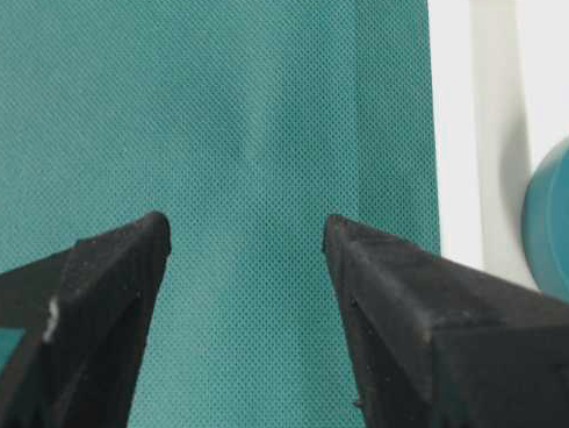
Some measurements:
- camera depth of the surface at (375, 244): 12.9 cm
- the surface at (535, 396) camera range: 8.0 cm
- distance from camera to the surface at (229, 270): 22.4 cm
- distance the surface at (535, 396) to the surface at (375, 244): 5.2 cm
